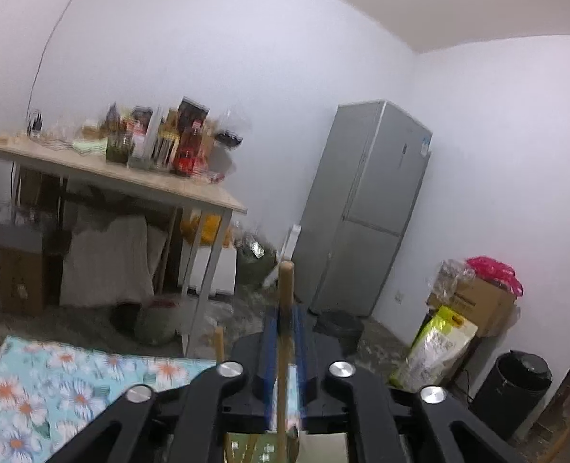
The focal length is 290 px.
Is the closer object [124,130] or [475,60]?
[124,130]

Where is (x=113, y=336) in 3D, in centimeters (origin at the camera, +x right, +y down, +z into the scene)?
(-76.2, 45.9, 107.8)

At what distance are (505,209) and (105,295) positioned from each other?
2428 millimetres

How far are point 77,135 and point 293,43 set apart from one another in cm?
180.7

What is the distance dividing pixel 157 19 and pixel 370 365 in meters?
2.872

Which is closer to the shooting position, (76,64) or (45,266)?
(45,266)

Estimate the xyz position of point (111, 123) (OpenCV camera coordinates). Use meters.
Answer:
(-1.058, -0.669, 1.481)

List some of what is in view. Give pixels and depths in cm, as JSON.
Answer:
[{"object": "grey fridge", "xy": [365, 210], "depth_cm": 200.4}, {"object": "cluttered wooden table", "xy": [103, 172], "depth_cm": 79.3}, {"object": "yellow-green sack", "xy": [437, 344], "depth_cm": 130.6}, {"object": "black bin", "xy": [509, 391], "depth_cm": 91.4}]

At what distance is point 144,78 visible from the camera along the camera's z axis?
177.9 cm

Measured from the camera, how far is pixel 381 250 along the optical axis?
217.3cm

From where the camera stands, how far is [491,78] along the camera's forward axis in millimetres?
1715

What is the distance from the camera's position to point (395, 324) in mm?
2175

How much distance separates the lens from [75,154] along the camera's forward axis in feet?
3.023

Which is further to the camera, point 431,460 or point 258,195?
point 258,195

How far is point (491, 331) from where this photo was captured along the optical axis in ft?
4.239

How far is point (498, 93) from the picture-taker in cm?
165.7

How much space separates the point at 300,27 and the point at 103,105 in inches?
67.55

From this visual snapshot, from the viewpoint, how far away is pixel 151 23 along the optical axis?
1659 mm
